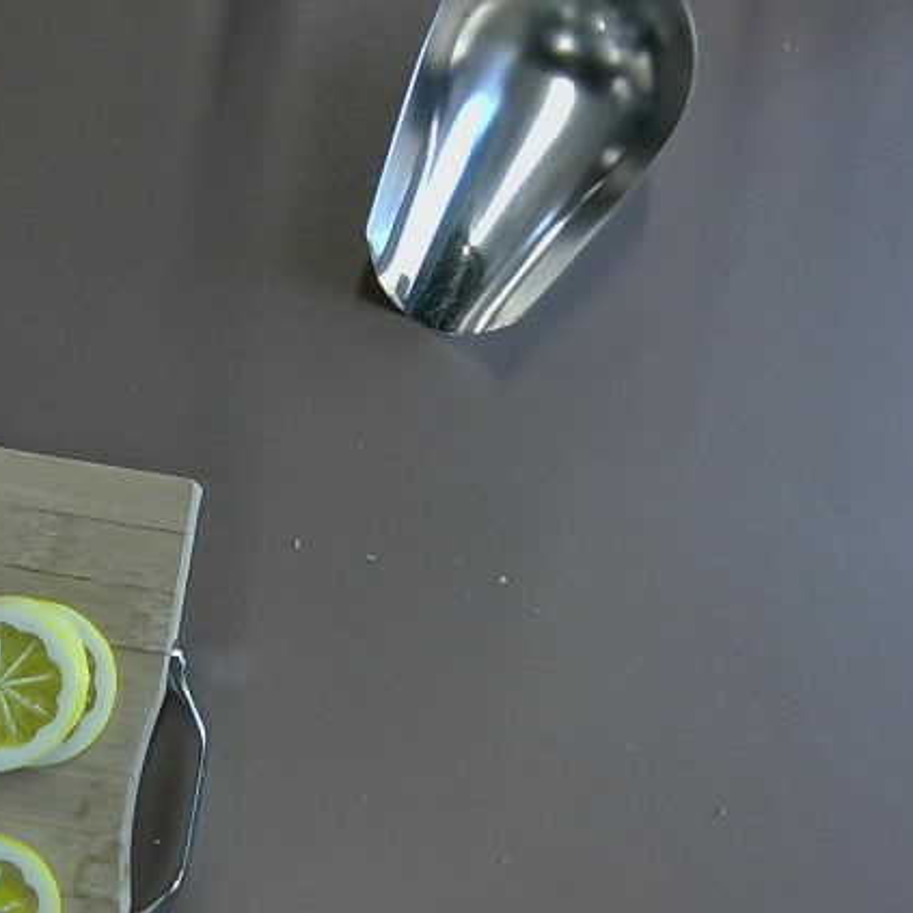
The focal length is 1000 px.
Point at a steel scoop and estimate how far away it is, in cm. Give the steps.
Pixel: (523, 154)
Edge pixels: (401, 114), (631, 187)
Apparent size = √((631 − 401)² + (187 − 114)²) = 241 px
Real size ≈ 8.9 cm
Depth = focal length × real size / apparent size = 1000 × 8.9 / 241 = 36.9 cm
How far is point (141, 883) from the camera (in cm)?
37.1
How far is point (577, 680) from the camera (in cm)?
38.4
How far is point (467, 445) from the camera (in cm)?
38.9
